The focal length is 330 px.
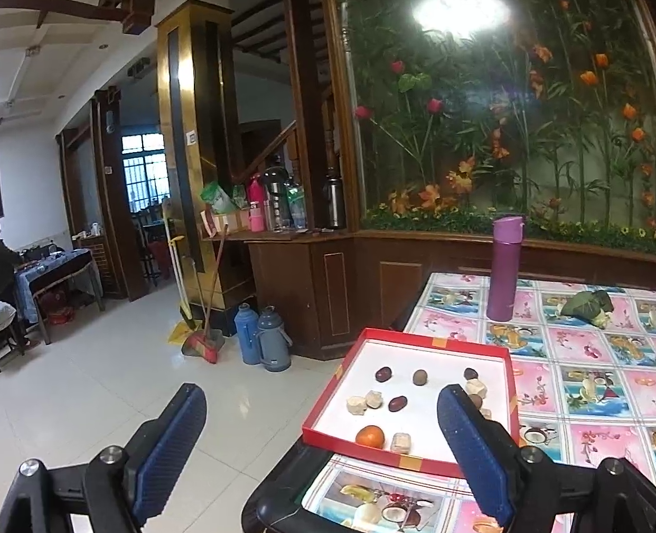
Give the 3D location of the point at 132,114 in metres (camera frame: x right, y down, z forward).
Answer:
(-2.970, -2.423, 3.976)

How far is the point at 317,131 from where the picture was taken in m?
1.730

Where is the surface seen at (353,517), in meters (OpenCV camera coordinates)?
(0.026, 0.245, 0.250)

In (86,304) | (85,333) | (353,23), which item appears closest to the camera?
(353,23)

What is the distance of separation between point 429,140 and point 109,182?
10.435 feet

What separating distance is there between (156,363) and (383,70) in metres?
2.256

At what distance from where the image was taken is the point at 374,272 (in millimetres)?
1699

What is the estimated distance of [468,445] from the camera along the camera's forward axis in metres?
0.081

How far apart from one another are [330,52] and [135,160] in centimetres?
469.6

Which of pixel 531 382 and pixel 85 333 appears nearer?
pixel 531 382

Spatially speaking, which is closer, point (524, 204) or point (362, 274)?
point (524, 204)

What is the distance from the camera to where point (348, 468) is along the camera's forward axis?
1.036 feet

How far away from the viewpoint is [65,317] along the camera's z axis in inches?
110.09

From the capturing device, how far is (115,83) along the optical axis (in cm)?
250.1

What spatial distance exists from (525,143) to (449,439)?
1.567 m

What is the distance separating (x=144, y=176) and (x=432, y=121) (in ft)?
16.886

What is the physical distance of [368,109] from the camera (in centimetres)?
153.0

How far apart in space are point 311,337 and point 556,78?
1.891m

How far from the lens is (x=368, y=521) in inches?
9.61

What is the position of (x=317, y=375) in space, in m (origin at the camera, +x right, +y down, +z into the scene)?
(-0.059, 0.598, 1.717)

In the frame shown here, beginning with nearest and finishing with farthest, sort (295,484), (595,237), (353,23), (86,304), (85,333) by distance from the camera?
1. (295,484)
2. (595,237)
3. (353,23)
4. (85,333)
5. (86,304)

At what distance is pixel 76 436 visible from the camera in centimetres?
119.2

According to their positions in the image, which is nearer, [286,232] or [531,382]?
[531,382]
